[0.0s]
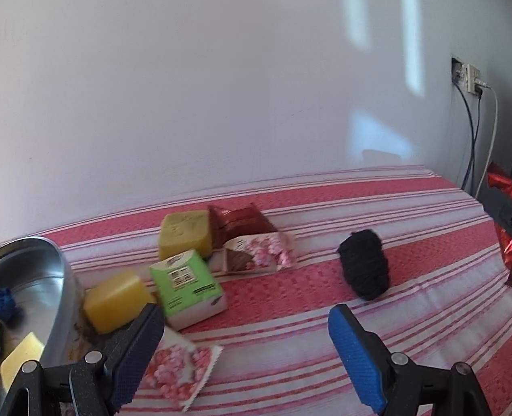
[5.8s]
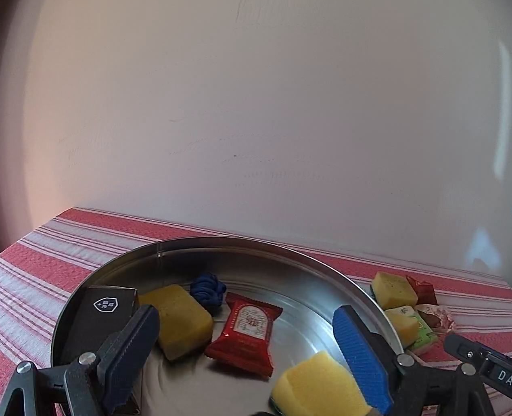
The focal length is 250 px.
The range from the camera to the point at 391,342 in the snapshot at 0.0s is 0.157 m.
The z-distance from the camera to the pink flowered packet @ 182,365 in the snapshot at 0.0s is 0.138 m.
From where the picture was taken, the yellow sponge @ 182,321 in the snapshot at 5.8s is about 0.189 m away.
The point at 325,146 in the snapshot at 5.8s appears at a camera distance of 0.396 m.
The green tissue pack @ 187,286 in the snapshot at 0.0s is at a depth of 0.188 m.
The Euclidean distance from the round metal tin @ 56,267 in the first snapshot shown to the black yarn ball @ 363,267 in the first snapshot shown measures 0.313 m.
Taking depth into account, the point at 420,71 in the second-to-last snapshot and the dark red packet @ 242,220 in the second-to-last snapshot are 0.507 m apart.
